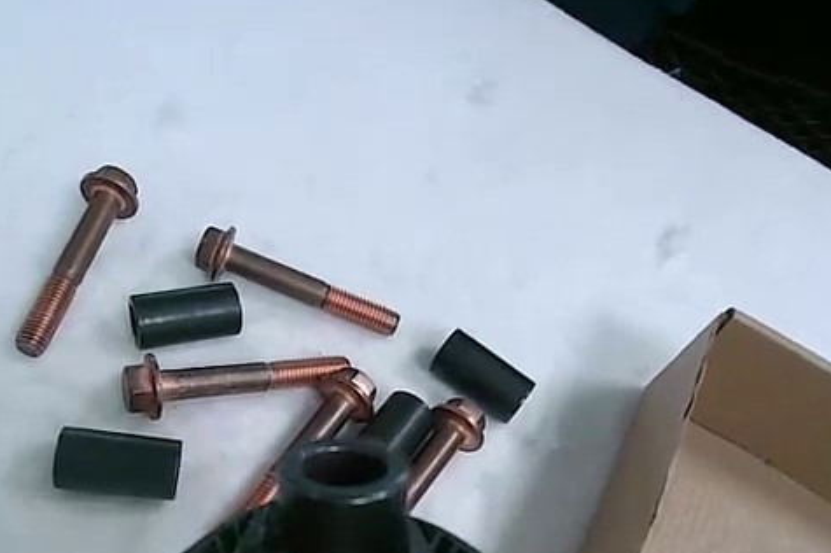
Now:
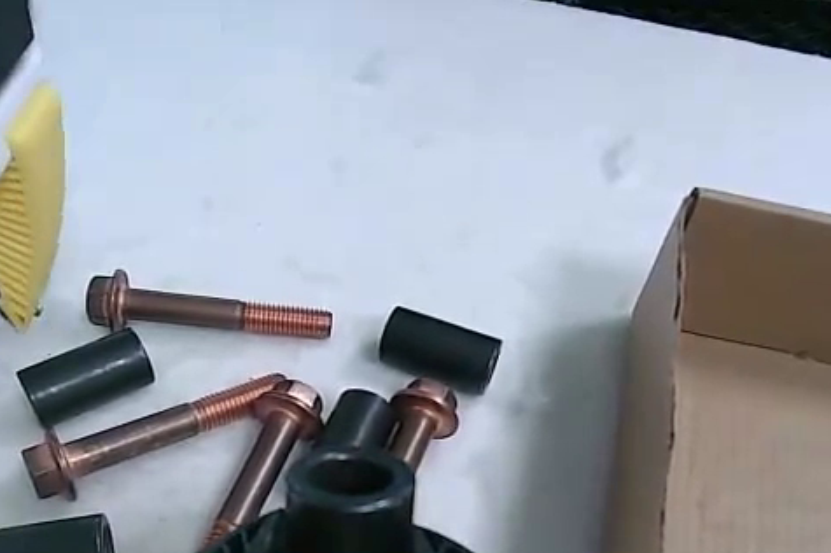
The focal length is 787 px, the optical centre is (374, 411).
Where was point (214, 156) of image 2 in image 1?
[328, 136]
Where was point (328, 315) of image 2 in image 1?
[396, 317]
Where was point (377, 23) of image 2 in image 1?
[498, 44]
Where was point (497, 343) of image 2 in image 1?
[531, 385]
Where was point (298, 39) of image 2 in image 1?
[425, 39]
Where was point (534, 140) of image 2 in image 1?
[606, 203]
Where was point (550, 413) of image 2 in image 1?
[556, 455]
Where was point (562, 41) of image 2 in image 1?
[655, 113]
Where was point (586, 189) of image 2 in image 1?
[638, 263]
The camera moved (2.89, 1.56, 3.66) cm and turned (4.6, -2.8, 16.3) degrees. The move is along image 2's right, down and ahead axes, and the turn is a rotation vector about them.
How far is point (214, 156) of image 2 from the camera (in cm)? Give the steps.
Same point in image 1: (328, 136)
Lens distortion: small
With the camera's turn undone = (328, 136) rotated by (-4.6, 2.8, -16.3) degrees = (302, 223)
Shift in x = 302 - 214 = 88 px
Pixels from centre = 302 - 374 = -72 px
Depth = (focal length * move right - pixels from centre * move ahead) / shift = (787 * 2.89 - (-72) * 3.66) / 88 = (2274.43 - (-263.52)) / 88 = 2537.95 / 88 = 28.8 cm
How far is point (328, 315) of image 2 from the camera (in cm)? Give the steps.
Same point in image 1: (396, 317)
Lens distortion: small
With the camera's turn undone = (396, 317) rotated by (-4.6, 2.8, -16.3) degrees = (416, 372)
Shift in x = 416 - 328 = 88 px
Pixels from centre = 416 - 374 = 42 px
Depth = (focal length * move right - pixels from centre * move ahead) / shift = (787 * 2.89 - 42 * 3.66) / 88 = (2274.43 - 153.72) / 88 = 2120.71 / 88 = 24.1 cm
